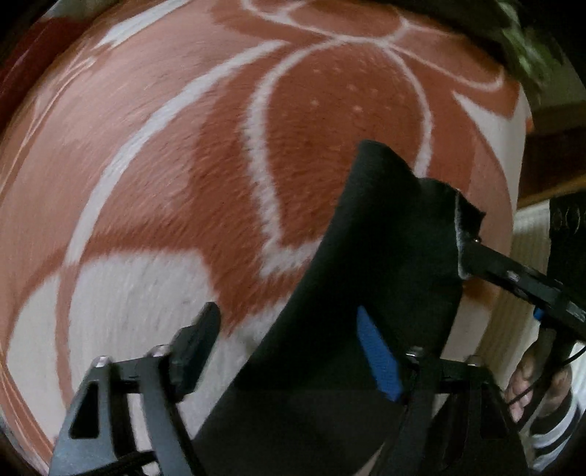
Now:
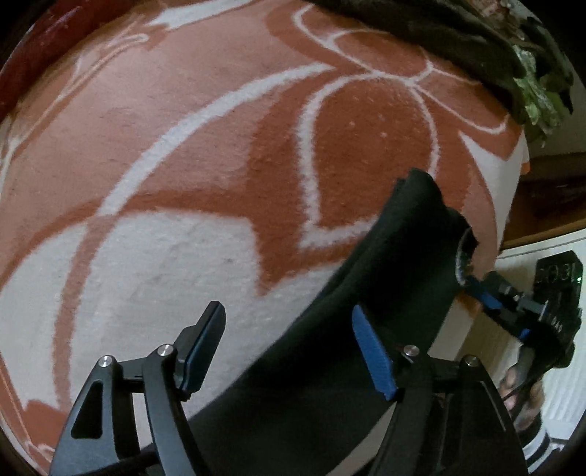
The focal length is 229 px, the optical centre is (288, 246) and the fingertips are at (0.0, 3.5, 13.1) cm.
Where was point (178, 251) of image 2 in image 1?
[135, 296]
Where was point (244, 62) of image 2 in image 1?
[185, 60]
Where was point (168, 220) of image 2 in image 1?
[121, 264]
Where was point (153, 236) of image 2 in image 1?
[112, 282]
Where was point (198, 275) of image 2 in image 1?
[159, 320]
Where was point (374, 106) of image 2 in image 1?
[342, 76]
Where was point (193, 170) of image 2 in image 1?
[137, 201]
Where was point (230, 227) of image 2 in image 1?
[180, 264]
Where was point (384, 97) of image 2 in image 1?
[353, 63]
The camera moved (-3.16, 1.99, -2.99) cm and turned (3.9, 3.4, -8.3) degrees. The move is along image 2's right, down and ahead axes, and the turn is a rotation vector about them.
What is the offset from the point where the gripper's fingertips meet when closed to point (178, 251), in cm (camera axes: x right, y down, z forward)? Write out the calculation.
In image 1: (135, 296)
Lens distortion: too large to triangulate
Depth ≈ 13.7 cm
Right of the camera ≈ -7.2 cm
Down from the camera ≈ 0.4 cm
From the fingertips = (right, down, depth) - fingertips = (-7.2, 0.4, 13.7) - (0.0, 3.5, 13.1) = (-7.2, -3.1, 0.6) cm
Would the fingertips close on that exact spot? no
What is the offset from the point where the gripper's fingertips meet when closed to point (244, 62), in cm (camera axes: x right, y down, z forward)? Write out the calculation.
In image 1: (185, 60)
Lens distortion: too large to triangulate
Depth ≈ 17.1 cm
Right of the camera ≈ -4.5 cm
Down from the camera ≈ -18.5 cm
From the fingertips = (right, down, depth) - fingertips = (-4.5, -18.5, 17.1) - (0.0, 3.5, 13.1) = (-4.5, -22.0, 4.0) cm
Would the fingertips close on that exact spot? no
